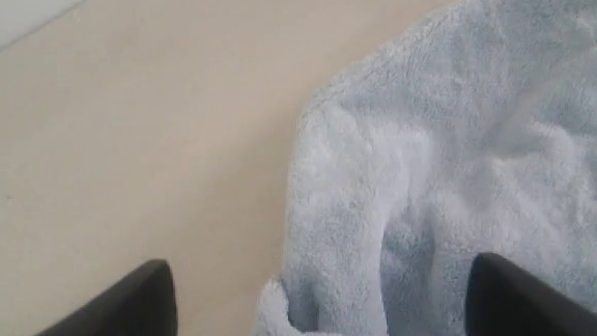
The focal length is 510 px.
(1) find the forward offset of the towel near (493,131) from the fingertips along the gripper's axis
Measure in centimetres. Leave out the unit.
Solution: 16.3
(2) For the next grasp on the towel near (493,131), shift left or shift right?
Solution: right
